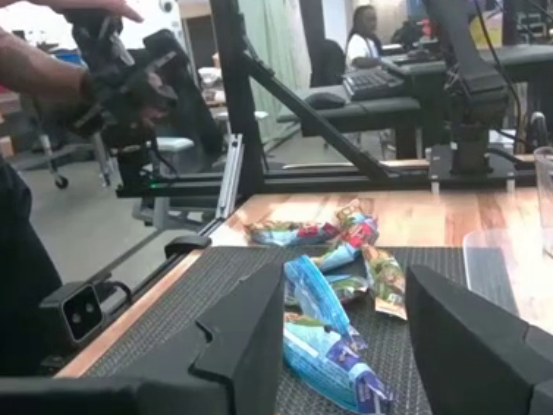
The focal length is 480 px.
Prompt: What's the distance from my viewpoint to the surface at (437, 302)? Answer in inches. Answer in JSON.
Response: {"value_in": 3.4}

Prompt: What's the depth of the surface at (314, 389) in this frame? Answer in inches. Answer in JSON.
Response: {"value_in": 14.0}

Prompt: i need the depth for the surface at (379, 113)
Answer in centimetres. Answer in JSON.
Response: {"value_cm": 121.8}

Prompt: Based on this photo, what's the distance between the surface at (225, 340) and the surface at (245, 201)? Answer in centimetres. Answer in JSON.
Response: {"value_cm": 76.2}

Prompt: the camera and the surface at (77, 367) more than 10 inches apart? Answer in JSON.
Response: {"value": true}

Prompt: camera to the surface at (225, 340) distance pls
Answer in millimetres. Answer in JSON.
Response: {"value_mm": 70}

